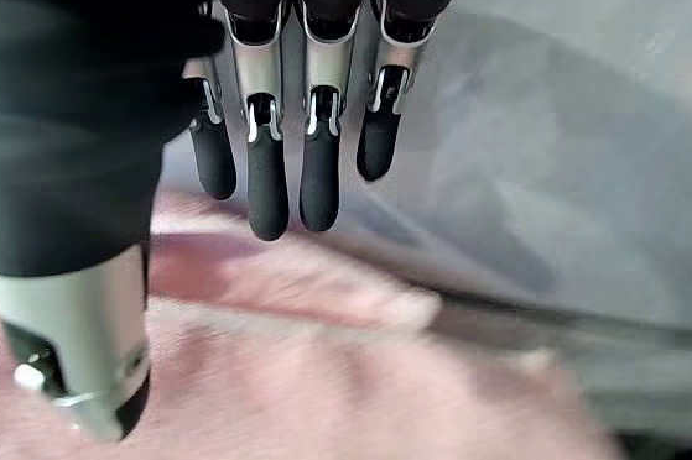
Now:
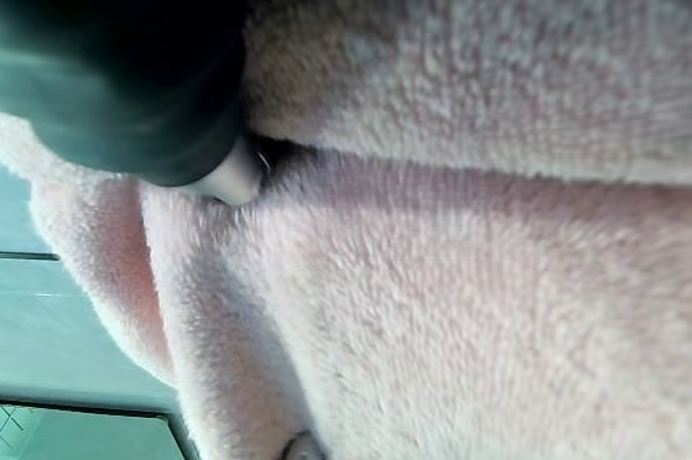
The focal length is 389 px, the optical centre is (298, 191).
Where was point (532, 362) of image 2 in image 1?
out of view
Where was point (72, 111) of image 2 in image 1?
moved
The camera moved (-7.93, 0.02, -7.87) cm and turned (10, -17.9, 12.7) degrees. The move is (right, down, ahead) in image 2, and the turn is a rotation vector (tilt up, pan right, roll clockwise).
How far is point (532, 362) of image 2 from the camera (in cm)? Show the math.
Match in image 1: out of view, so can't triangulate
Depth ≈ 10.8 cm
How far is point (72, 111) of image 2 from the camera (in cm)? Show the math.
Match in image 1: it moved, so can't triangulate
Depth ≈ 6.3 cm
